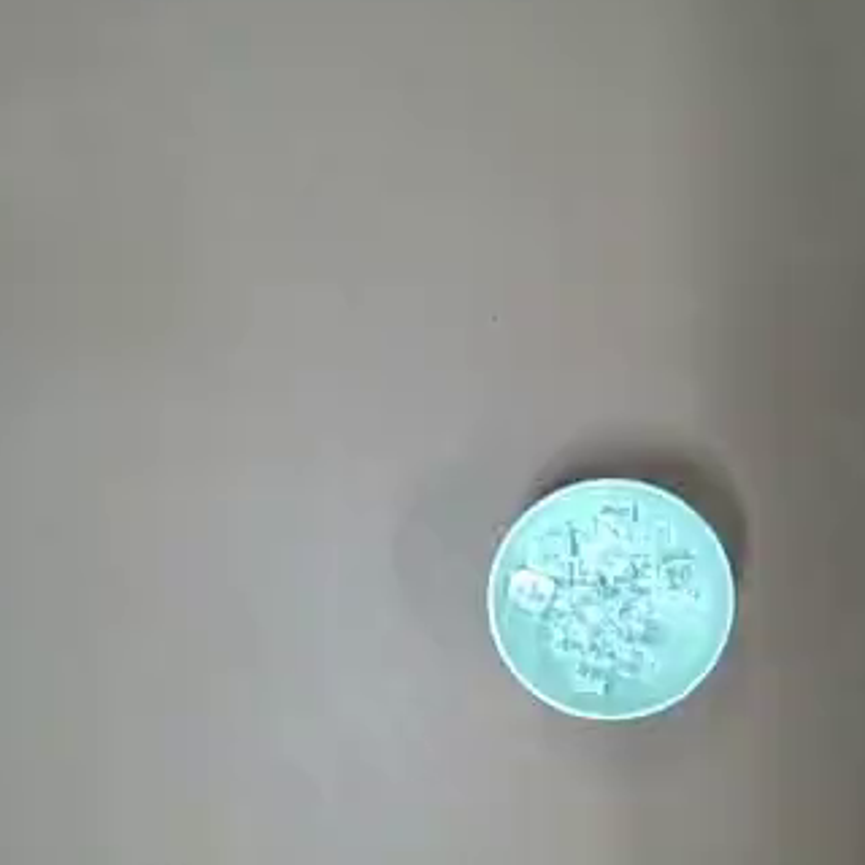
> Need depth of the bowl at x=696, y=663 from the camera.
23.5 in
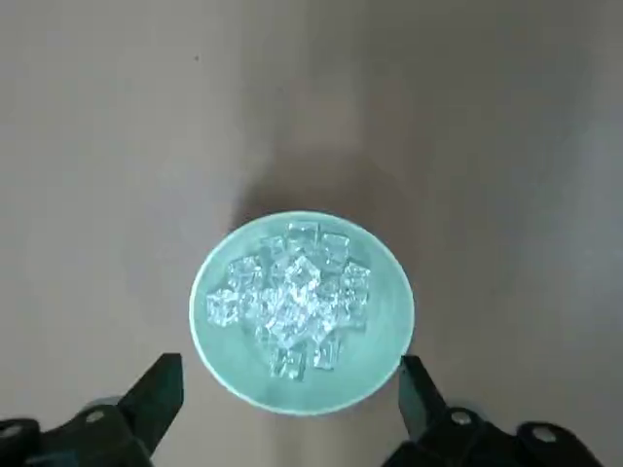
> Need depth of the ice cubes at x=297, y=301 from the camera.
10.2 in
